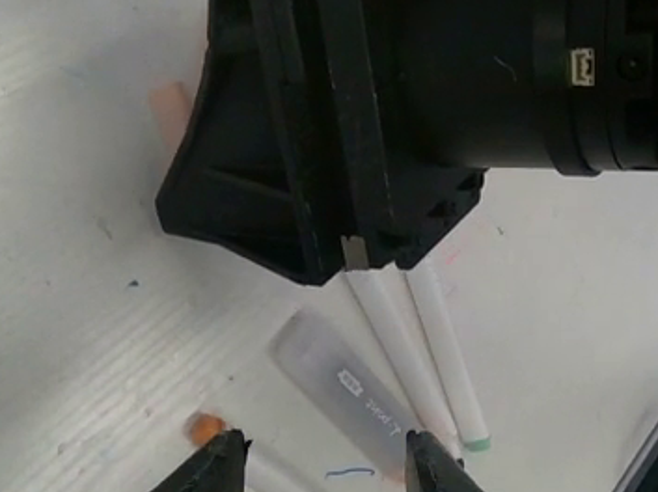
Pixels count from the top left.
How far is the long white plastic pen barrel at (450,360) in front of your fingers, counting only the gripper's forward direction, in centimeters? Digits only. 11.4
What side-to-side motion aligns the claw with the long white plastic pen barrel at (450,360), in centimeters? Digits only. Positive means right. 4.4
